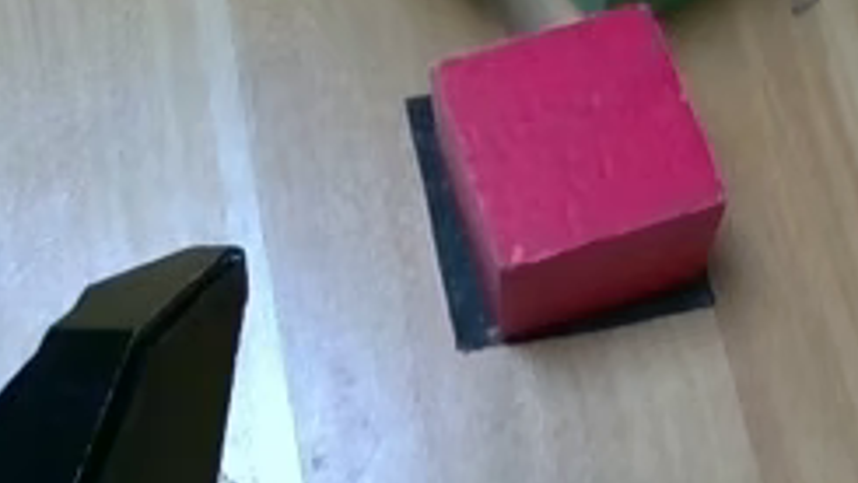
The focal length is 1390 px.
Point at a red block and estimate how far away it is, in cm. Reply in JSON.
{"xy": [583, 166], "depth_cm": 23.3}
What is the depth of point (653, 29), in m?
0.243
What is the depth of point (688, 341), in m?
0.264
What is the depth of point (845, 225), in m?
0.274
